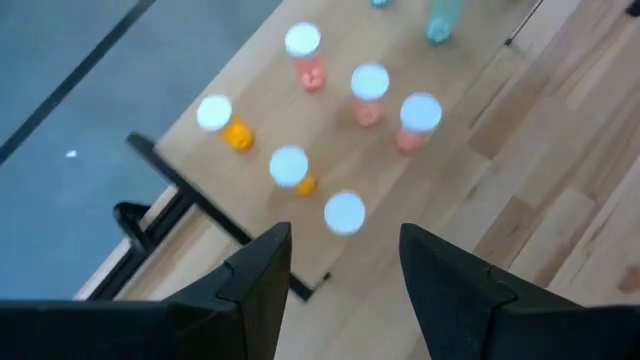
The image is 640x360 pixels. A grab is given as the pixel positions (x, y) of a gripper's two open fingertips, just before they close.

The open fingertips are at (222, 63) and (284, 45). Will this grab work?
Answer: No

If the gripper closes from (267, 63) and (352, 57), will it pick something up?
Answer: Yes

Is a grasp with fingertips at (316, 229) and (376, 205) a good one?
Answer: Yes

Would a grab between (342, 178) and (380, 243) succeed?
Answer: Yes

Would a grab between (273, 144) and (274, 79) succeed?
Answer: No

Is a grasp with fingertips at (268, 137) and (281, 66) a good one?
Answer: No

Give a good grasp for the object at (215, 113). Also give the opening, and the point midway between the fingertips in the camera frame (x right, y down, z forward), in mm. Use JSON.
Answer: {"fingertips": [[209, 149], [251, 107]], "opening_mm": 49, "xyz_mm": [-75, -45, 266]}

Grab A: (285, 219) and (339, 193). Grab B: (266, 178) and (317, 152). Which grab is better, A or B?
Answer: B

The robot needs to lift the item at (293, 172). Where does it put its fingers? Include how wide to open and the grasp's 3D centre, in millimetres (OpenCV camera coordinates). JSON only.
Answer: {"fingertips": [[273, 197], [321, 156]], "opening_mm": 49, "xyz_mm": [-19, -4, 250]}

